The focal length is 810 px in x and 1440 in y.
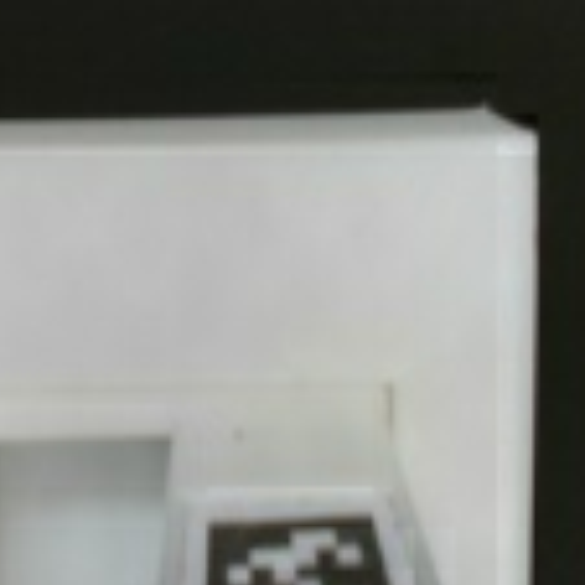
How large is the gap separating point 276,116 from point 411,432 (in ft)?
0.138

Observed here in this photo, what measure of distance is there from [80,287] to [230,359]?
0.076 feet

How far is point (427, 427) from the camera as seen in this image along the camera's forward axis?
12.2 cm

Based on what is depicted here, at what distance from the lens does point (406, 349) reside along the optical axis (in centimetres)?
12.1

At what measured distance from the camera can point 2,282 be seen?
119 mm

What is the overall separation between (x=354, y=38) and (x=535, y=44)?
0.032 meters

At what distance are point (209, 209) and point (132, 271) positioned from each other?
1.3cm

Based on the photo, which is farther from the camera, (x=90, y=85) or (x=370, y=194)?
(x=90, y=85)

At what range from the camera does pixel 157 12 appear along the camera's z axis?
5.64 inches

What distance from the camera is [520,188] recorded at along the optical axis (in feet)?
0.392

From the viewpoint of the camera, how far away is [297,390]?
12.2 centimetres

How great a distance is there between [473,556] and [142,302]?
0.054m

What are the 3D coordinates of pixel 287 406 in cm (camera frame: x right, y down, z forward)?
(-0.1, 1.0, 12.2)

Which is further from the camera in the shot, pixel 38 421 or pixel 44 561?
pixel 44 561

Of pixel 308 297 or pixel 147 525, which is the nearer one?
pixel 308 297

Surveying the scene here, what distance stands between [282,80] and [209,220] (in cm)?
3.2

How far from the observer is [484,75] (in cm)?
14.6

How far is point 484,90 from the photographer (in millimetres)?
146

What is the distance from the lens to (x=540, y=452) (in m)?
0.154

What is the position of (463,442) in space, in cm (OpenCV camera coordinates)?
(2.5, 1.2, 12.2)

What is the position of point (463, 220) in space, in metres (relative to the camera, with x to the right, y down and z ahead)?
(0.025, -0.006, 0.120)
